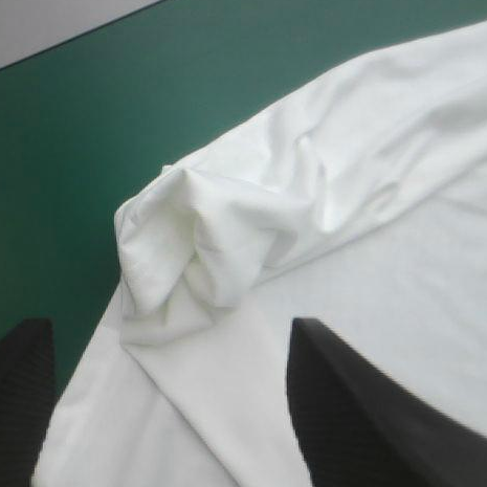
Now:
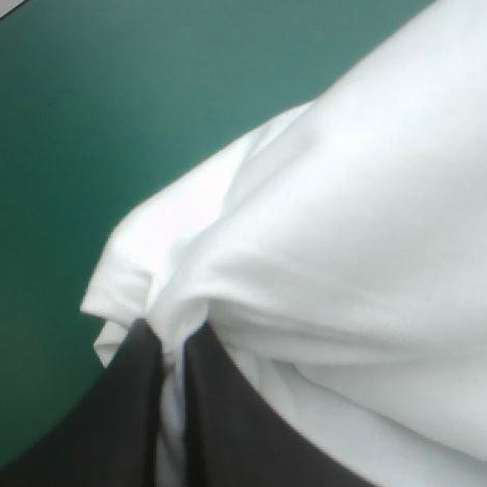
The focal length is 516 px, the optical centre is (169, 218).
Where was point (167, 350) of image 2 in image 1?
moved
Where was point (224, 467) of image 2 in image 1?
on the gripper
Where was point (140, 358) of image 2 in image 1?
on the gripper
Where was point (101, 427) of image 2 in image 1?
on the gripper
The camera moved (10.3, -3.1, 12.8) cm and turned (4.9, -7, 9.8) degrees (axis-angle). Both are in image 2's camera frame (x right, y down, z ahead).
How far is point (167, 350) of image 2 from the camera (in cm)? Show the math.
Match in image 1: it moved, so can't triangulate
Depth by eye ~ 10.5 cm
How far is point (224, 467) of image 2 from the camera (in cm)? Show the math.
Match in image 1: it moves with the camera, so can't triangulate
Depth by eye ~ 6.3 cm
